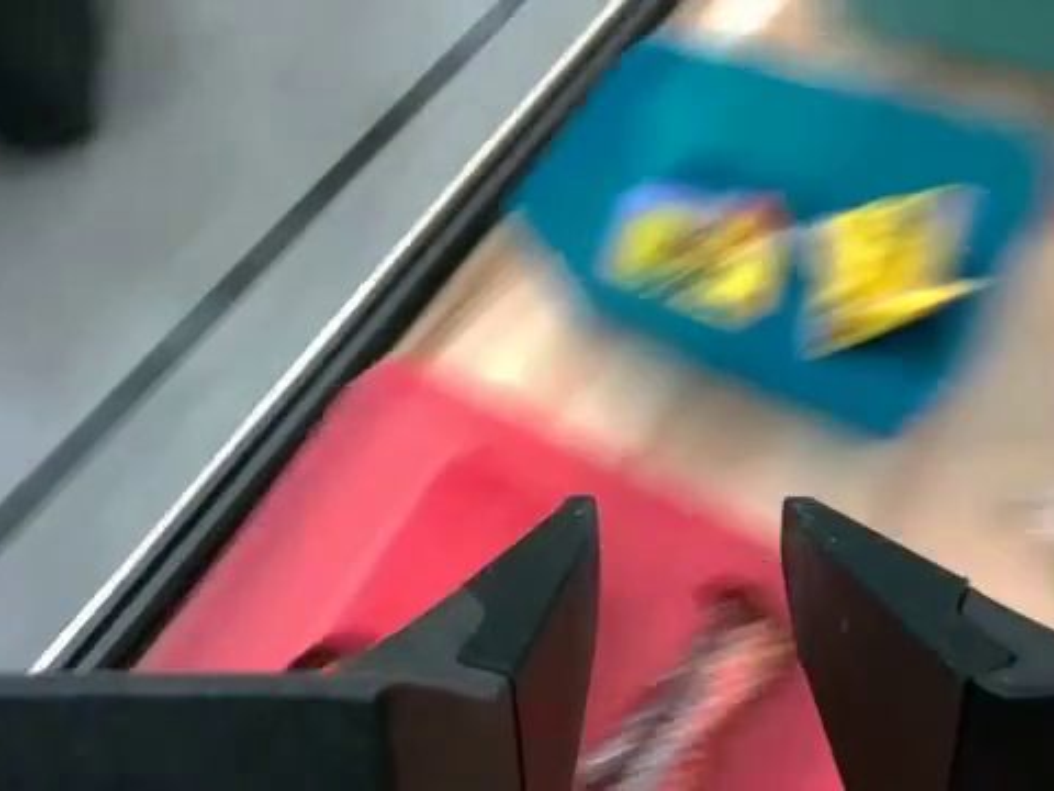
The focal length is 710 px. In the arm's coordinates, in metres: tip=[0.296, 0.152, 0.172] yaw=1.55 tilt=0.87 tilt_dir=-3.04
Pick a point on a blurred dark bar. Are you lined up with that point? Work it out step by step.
Blurred dark bar: pixel (686, 682)
Where the gripper would land if lowered vertically: (724, 674)
Offset right in the image ≈ -0.013 m
Offset up in the image ≈ -0.002 m
Image right, in the arm's axes = (cos(yaw), sin(yaw)) = (cos(1.55), sin(1.55)) = (0.021, 1.000)
Image up, in the arm's axes = (-sin(yaw), cos(yaw)) = (-1.000, 0.021)
Move = offset right * image right + offset up * image up = -0.013 * (0.021, 1.000) + (-0.002) * (-1.000, 0.021) = (0.002, -0.013) m
New position = tip + move = (0.296, 0.152) + (0.002, -0.013) = (0.298, 0.139) m
Length of the move = sqrt(0.002^2 + (-0.013)^2) = 0.013 m
Lined up (within 0.02 m)? 0.013 < 0.02, so yes
